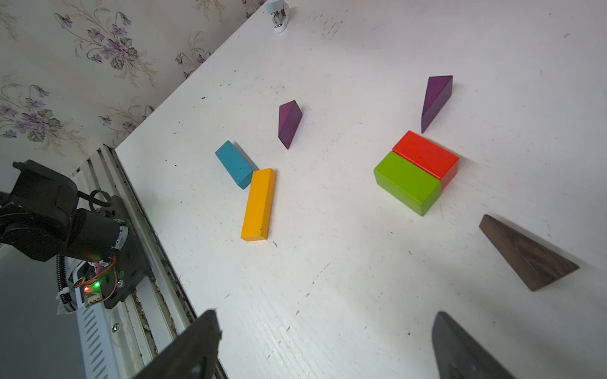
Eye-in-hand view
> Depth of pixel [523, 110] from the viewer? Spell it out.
twenty-five centimetres
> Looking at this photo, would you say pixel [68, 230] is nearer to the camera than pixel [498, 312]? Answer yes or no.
no
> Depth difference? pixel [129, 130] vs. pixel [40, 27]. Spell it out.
sixteen centimetres
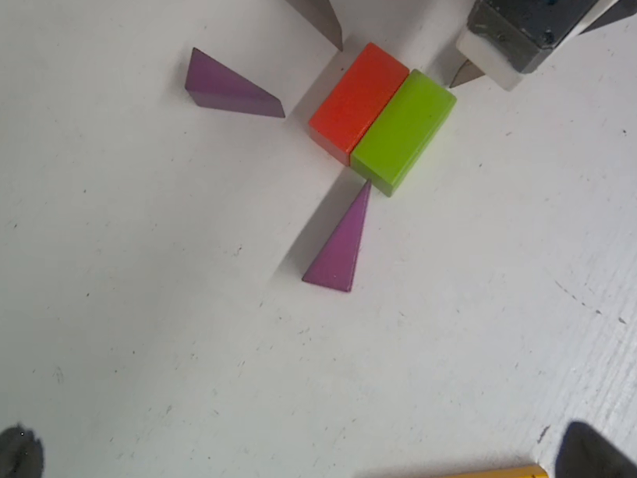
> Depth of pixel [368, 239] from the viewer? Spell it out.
thirty-one centimetres
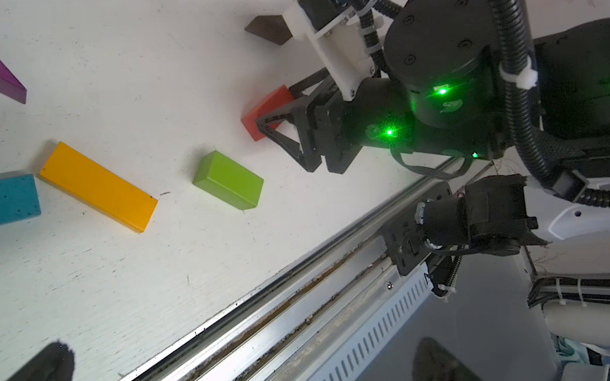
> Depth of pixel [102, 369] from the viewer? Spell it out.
twenty-five centimetres
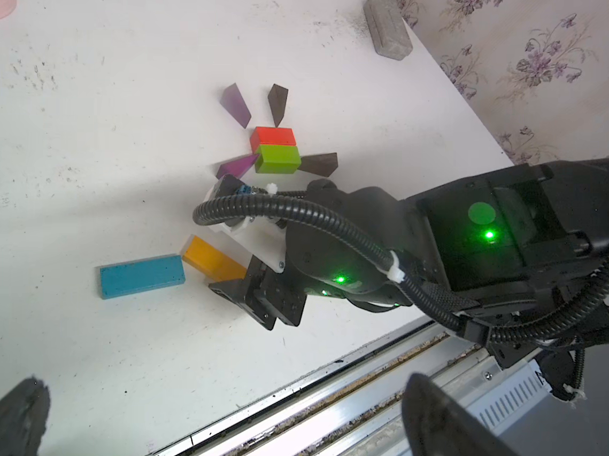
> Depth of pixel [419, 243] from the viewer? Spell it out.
twenty-five centimetres
